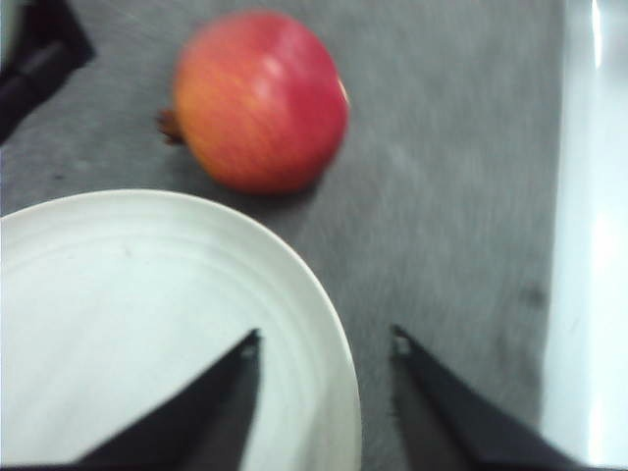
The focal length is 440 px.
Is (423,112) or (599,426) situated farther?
(423,112)

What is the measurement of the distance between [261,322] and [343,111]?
10.2 cm

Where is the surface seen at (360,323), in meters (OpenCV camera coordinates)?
(0.015, 0.038, 0.192)

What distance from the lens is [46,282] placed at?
0.205 metres

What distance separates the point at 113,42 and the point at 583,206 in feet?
1.073

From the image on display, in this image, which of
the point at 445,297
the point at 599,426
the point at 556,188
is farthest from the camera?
the point at 556,188

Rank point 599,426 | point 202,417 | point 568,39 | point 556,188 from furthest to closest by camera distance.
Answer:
point 568,39, point 556,188, point 599,426, point 202,417

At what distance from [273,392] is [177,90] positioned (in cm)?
13.3

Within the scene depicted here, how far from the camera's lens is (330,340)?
166mm

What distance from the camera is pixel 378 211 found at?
0.226 metres

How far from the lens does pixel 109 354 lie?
18.5 cm

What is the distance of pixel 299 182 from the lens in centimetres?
20.9

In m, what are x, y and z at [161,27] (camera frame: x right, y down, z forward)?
(-0.124, -0.155, 0.335)

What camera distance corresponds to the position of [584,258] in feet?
0.674

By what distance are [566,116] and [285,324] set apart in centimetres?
20.3

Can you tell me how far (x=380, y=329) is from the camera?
0.190 metres

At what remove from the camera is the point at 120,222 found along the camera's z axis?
0.684ft

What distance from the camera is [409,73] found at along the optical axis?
289mm

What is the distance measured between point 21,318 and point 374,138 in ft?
0.641

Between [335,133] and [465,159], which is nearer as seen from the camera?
[335,133]

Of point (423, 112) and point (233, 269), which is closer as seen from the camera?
point (233, 269)

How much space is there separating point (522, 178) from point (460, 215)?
0.043 metres

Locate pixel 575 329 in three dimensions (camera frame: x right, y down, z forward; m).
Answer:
(0.103, 0.039, 0.187)
